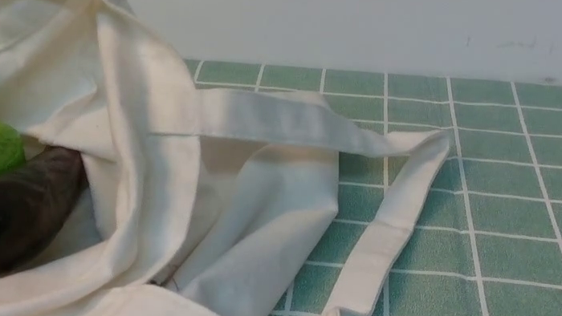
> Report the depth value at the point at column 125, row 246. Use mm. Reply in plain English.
The distance from the camera to the point at column 125, row 246 is 298 millimeters.
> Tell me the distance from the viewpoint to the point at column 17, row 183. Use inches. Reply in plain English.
The camera sees the point at column 17, row 183 at a depth of 12.9 inches.
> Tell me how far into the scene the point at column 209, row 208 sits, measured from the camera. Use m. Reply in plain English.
Seen from the camera, the point at column 209, row 208 lies at a depth of 0.370 meters.
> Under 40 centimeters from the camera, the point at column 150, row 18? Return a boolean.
False
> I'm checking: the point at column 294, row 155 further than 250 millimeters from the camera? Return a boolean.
True
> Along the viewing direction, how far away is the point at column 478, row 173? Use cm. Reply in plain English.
The point at column 478, row 173 has a depth from the camera of 46.4 centimeters.
